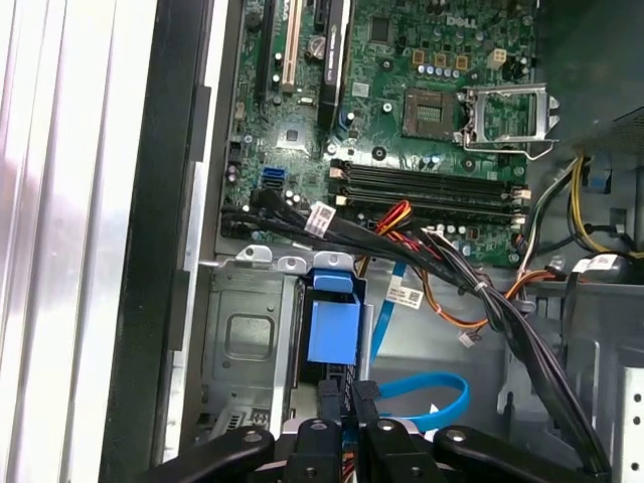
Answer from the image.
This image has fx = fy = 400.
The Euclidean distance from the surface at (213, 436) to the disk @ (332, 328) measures 15.2cm.
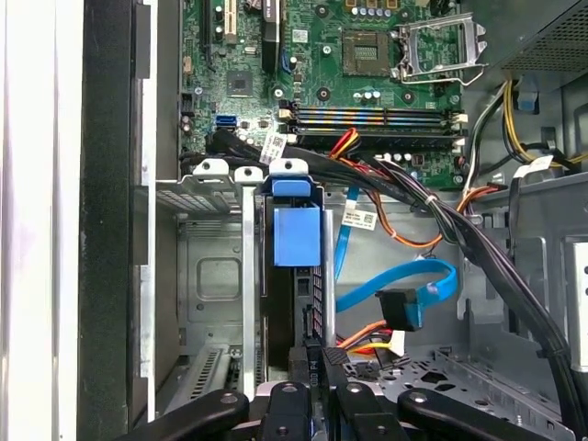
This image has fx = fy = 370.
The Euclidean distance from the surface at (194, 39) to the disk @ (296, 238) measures 23.4cm.
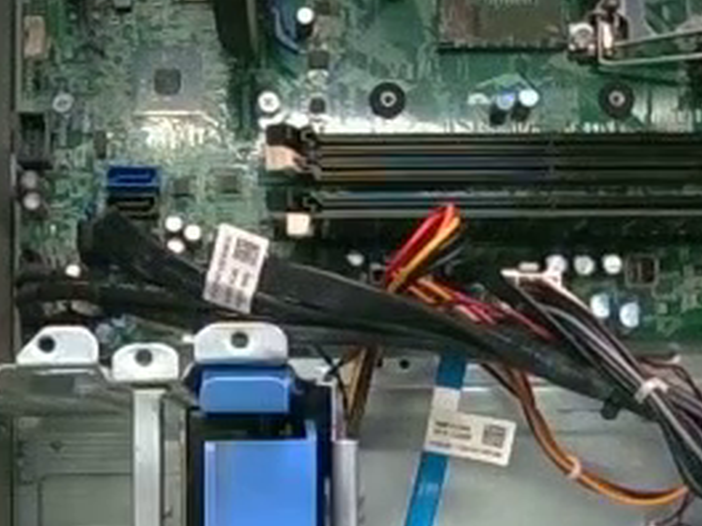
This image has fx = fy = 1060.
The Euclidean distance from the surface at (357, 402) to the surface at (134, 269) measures 7.1cm.
